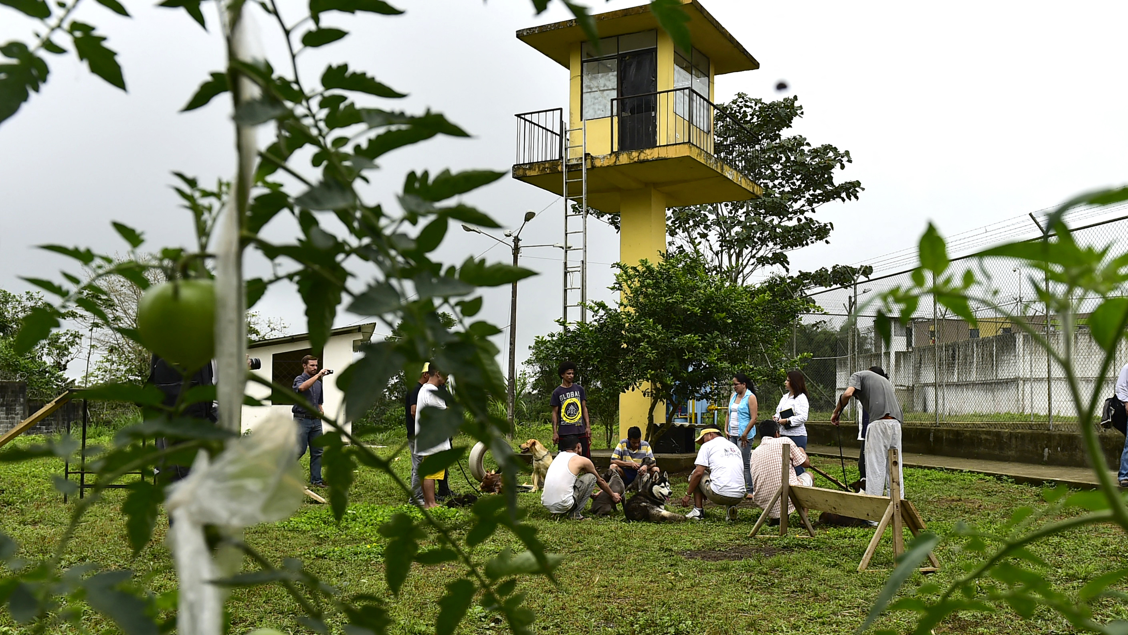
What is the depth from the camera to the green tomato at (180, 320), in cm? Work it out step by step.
Opposite edges: (186, 279), (187, 372)
Actual size across the line of sight ≈ 7.3 cm
Size in the image = √((187 - 186)² + (372 - 279)²) = 93 px
Focal length ≈ 910 px
Depth = focal length · actual size / size in the image = 910 · 7.3 / 93 = 71.4 cm
